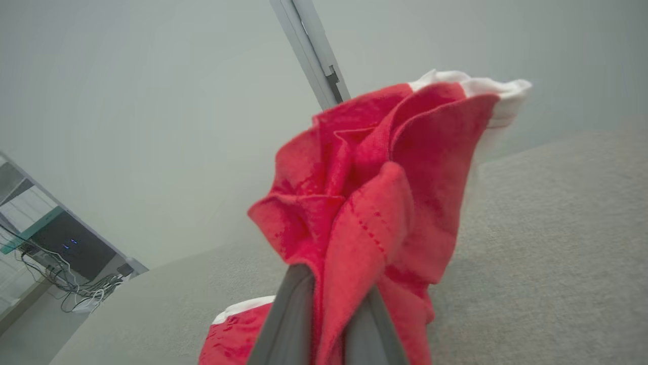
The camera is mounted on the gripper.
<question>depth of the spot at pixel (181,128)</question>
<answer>63.2 centimeters.</answer>
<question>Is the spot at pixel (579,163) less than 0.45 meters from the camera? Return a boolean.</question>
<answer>True</answer>
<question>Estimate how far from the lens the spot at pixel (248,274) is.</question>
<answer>31.6 centimeters.</answer>
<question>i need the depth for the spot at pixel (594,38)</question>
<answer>41.7 centimeters.</answer>
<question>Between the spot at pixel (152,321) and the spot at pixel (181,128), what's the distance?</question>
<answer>48.1 centimeters.</answer>
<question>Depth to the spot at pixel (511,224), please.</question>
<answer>20.5 centimeters.</answer>
